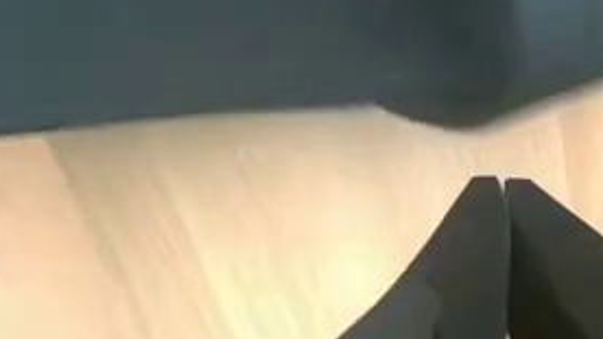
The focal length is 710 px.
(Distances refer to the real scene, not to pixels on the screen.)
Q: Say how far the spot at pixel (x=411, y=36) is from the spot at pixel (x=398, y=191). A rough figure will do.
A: about 21 centimetres
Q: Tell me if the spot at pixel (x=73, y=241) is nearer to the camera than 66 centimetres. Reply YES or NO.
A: YES
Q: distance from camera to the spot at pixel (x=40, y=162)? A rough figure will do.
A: about 31 centimetres
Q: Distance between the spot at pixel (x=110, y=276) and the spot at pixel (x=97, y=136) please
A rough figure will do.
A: about 6 centimetres
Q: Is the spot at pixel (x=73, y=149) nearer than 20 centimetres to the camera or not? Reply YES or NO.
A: NO
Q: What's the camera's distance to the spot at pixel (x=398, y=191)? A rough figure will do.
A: about 35 centimetres
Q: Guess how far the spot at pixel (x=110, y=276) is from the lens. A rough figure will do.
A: about 33 centimetres
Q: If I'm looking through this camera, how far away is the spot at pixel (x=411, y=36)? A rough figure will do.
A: about 15 centimetres
